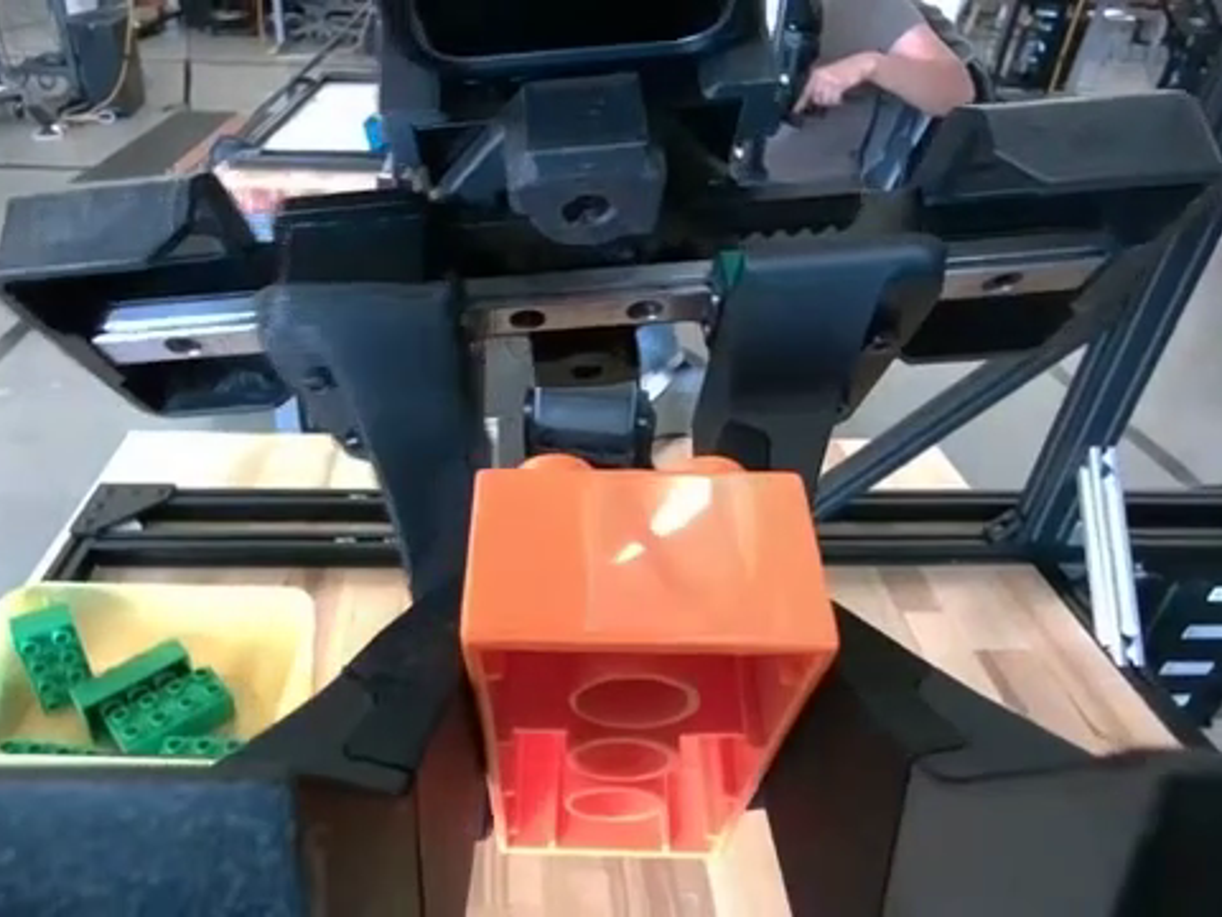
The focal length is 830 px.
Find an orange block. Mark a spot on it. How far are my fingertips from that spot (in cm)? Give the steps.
Where the fingertips would meet: pixel (616, 610), depth ≈ 11.0 cm
Orange block: pixel (650, 640), depth ≈ 7.3 cm
Forward = object depth - fingertip depth = 7.3 - 11.0 = -3.7 cm
Right of the fingertips ≈ 0.0 cm
Down from the fingertips ≈ -0.4 cm
Distance = sqrt(forward^2 + right^2 + down^2) = sqrt((-3.7)^2 + 0.0^2 + (-0.4)^2) = 3.7 cm
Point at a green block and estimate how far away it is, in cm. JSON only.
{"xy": [159, 666], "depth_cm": 48.5}
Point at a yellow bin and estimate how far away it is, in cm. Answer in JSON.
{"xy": [243, 625], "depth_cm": 51.3}
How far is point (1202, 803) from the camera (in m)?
0.04
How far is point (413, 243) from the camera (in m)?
0.13
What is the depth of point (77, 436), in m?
2.28
